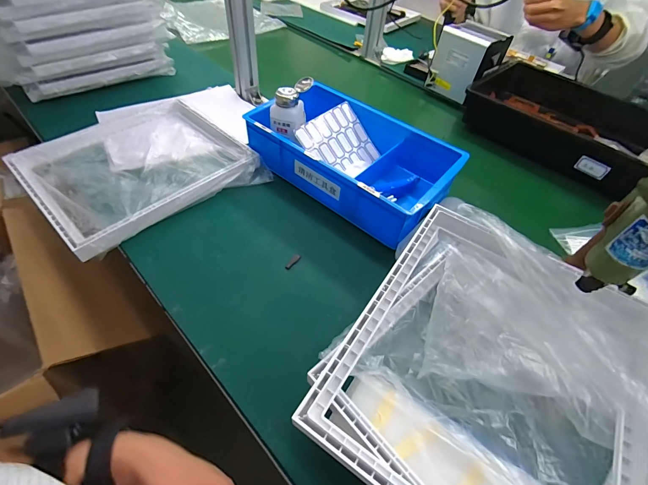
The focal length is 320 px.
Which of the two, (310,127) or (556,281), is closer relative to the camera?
(556,281)

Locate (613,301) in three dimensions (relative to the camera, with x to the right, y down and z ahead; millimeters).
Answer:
(335, 68, 373)

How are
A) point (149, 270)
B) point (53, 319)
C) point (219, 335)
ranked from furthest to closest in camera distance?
point (53, 319), point (149, 270), point (219, 335)

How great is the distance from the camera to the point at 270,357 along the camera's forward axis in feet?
1.292

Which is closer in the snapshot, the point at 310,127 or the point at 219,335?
the point at 219,335

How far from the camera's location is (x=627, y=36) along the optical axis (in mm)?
748

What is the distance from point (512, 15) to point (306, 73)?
0.920 meters

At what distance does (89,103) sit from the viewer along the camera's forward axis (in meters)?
0.766

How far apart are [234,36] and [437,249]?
59.6cm

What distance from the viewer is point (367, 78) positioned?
1006 mm

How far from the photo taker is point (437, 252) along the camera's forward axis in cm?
42.6

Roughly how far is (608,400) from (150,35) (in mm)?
1025

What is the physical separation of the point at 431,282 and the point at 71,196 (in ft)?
1.893

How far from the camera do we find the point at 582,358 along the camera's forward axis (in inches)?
13.51

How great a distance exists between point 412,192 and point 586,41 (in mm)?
646

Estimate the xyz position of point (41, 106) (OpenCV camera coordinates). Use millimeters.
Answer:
(-640, -308, 731)

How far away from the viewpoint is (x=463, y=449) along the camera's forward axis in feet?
0.992

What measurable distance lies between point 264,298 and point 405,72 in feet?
2.554

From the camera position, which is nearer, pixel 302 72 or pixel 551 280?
pixel 551 280

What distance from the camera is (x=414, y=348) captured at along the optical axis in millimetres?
375

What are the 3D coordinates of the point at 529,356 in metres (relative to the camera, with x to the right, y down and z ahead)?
(0.202, 0.112, 0.317)

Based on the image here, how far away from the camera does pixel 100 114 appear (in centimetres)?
66.8

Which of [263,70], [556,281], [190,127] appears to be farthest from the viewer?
[263,70]
